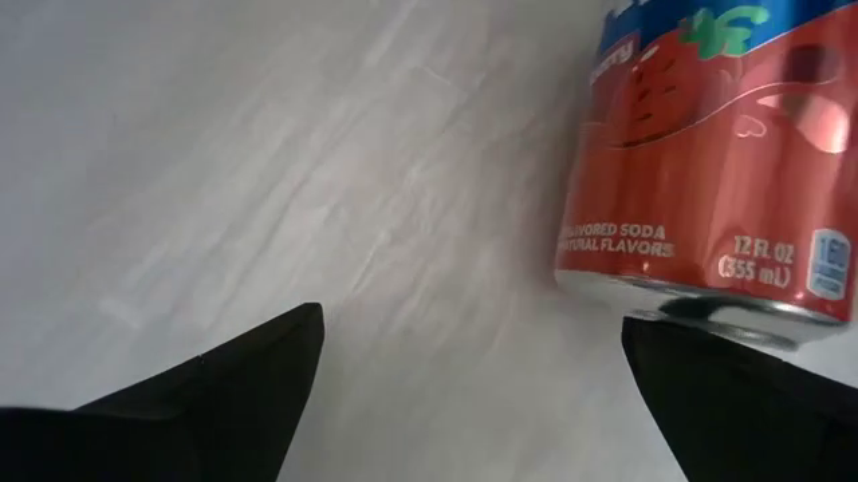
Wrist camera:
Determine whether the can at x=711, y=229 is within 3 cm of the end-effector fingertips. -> No.
